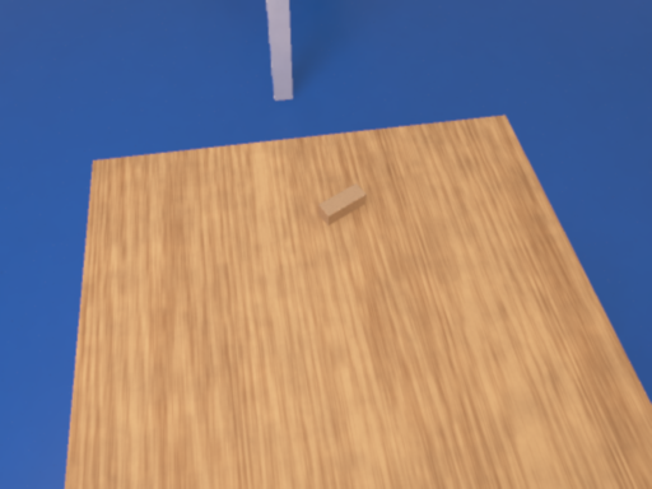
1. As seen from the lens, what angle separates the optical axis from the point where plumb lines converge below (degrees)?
32 degrees
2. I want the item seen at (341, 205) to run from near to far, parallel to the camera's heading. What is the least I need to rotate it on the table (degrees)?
52 degrees
